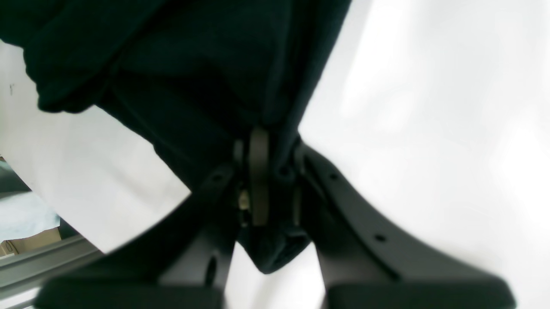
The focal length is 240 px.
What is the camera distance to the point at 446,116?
4.01 inches

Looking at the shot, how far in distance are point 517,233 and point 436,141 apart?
4.9 cm

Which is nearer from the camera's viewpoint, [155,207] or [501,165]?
[501,165]

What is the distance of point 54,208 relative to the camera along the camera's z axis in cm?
24.0

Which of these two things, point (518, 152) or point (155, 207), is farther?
point (155, 207)

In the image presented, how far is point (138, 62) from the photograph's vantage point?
0.148 m

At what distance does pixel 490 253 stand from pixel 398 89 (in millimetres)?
82

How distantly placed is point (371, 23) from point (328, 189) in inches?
3.34

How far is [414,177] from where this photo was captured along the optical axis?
110mm

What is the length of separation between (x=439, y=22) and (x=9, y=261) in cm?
38.8

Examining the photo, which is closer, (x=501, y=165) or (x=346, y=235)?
(x=346, y=235)

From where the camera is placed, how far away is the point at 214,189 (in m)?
0.080

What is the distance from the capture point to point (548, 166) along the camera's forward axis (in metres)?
0.090

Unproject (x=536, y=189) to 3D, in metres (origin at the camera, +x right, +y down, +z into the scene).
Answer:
(0.105, 0.014, 0.093)

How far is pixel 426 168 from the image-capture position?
0.352 ft

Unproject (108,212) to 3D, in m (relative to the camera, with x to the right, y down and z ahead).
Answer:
(-0.146, 0.050, 0.204)

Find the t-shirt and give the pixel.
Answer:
(193,64)

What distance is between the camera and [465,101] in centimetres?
9.9
